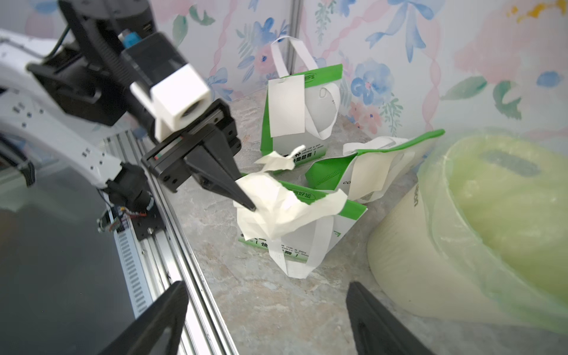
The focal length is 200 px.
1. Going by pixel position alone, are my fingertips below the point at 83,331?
No.
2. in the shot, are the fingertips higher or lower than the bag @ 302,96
Lower.
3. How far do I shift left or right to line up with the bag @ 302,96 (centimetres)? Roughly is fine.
Right: 7 centimetres.
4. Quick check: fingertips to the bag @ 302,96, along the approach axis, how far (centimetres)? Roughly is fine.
Roughly 44 centimetres.
